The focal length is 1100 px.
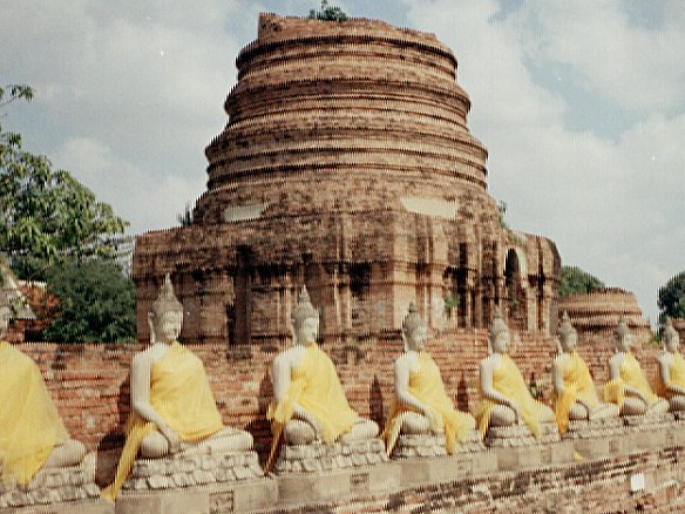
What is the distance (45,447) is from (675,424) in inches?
314

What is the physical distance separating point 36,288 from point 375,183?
27.5 ft

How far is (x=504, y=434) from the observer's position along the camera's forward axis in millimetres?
9686

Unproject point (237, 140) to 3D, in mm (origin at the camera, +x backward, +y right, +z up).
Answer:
(-17821, -1680, 1872)

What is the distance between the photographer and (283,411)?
807cm

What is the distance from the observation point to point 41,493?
6.41m

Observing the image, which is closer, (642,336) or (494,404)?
(494,404)

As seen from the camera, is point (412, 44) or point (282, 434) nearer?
point (282, 434)

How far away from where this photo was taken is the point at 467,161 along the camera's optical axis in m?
18.2

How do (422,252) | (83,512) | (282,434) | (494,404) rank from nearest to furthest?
(83,512) < (282,434) < (494,404) < (422,252)

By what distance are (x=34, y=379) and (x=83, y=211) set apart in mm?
7287

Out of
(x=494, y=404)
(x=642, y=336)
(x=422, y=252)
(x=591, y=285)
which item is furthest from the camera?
(x=591, y=285)

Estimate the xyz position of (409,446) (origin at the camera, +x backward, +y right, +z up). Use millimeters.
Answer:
(-8884, 545, -1530)

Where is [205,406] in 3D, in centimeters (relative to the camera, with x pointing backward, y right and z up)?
(-745, -92, -100)

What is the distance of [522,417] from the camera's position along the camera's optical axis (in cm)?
987

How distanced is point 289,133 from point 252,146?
669 mm

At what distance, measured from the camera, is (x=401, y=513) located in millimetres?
8353

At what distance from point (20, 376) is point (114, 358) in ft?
4.37

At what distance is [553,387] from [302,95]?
808cm

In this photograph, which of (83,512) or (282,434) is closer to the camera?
(83,512)

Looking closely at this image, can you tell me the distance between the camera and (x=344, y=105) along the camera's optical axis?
57.8 feet

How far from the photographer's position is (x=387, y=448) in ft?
29.4

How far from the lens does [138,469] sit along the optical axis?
22.9 ft
